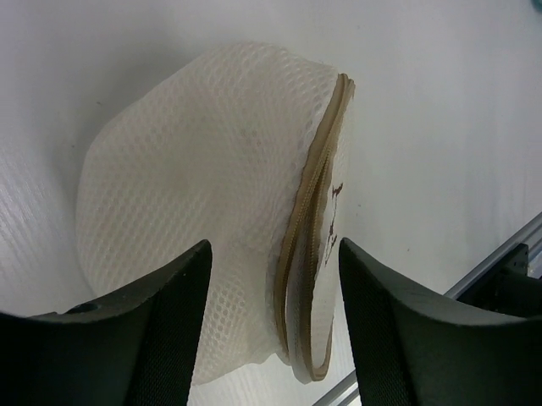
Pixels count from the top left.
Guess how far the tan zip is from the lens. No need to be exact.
Roughly 13 cm.

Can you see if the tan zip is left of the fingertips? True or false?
False.

